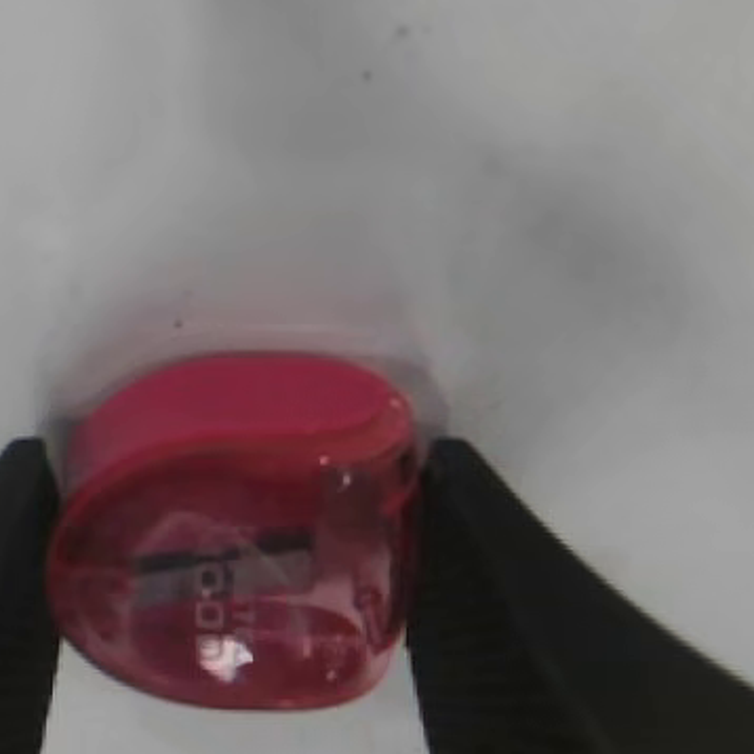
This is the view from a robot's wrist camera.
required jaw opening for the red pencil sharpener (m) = 0.037
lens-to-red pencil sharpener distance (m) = 0.108
